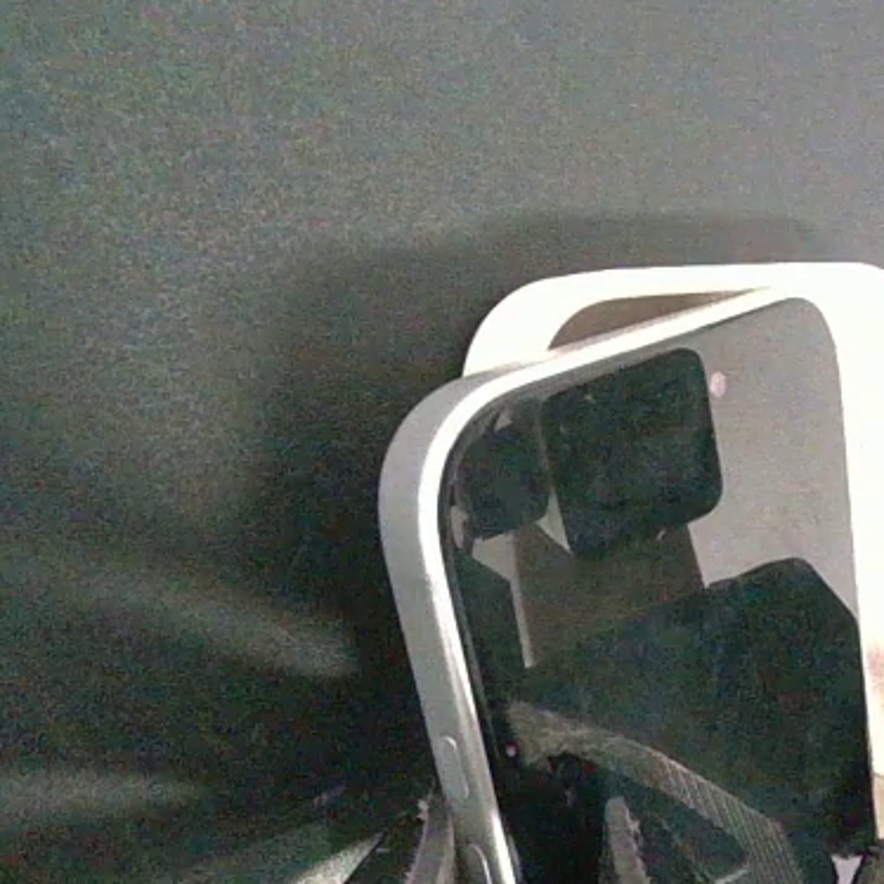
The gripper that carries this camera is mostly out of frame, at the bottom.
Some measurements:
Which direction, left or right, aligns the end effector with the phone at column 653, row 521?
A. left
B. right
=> B
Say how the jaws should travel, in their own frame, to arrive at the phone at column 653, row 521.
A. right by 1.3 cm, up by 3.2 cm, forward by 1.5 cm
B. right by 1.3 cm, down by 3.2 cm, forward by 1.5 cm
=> A
